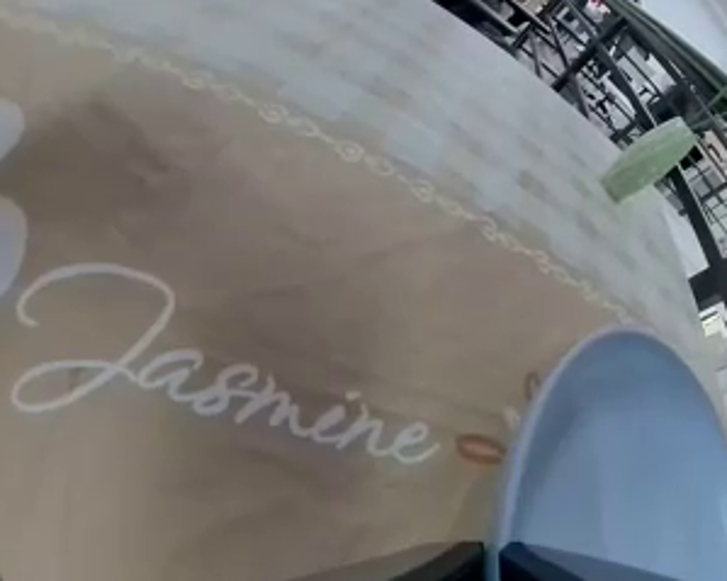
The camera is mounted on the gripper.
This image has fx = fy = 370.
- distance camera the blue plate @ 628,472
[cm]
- Approx. 14.3 centimeters
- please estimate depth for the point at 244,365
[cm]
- Approx. 14.6 centimeters
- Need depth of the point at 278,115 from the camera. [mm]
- Approx. 227 millimeters
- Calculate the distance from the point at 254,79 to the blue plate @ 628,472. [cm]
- Approx. 32.7 centimeters
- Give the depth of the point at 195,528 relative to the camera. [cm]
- Approx. 10.9 centimeters
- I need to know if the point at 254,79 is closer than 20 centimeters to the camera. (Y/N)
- N
